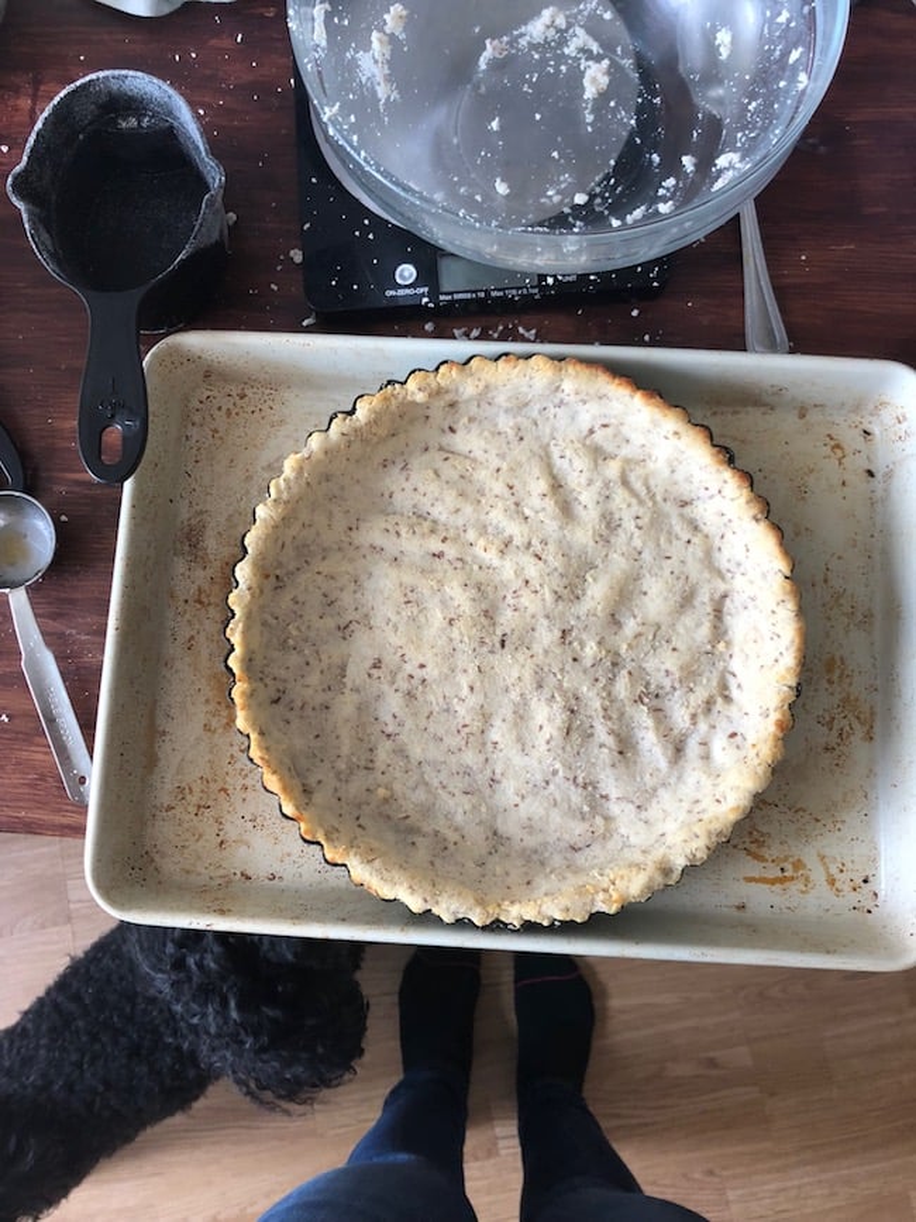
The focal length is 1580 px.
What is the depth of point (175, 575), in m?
0.695
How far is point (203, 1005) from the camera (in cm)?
76.4
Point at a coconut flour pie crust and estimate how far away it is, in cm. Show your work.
Position in the image: (515, 643)
Opposite edges: (252, 529), (781, 753)
Apparent size = √((781 - 252)² + (753 - 529)²) = 574 px
Real size ≈ 24.1 cm
Distance from the camera = focal length · real size / apparent size = 1580 · 24.1 / 574 = 66.3 cm
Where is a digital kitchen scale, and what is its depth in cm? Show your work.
Position in the image: (412, 261)
Opposite edges: (302, 221), (654, 295)
Apparent size = √((654 - 302)² + (295 - 221)²) = 360 px
Real size ≈ 15.7 cm
Distance from the camera = focal length · real size / apparent size = 1580 · 15.7 / 360 = 68.9 cm
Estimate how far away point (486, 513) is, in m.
0.667
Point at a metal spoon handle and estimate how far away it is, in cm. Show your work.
Position in the image: (51, 702)
Opposite edges: (14, 589), (85, 804)
Apparent size = √((85 - 14)² + (804 - 589)²) = 226 px
Real size ≈ 9.8 cm
Distance from the camera = focal length · real size / apparent size = 1580 · 9.8 / 226 = 68.5 cm
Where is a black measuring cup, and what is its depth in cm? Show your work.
Position in the image: (123, 236)
Opposite edges: (120, 69), (123, 478)
Apparent size = √((123 - 120)² + (478 - 69)²) = 409 px
Real size ≈ 17.2 cm
Distance from the camera = focal length · real size / apparent size = 1580 · 17.2 / 409 = 66.4 cm
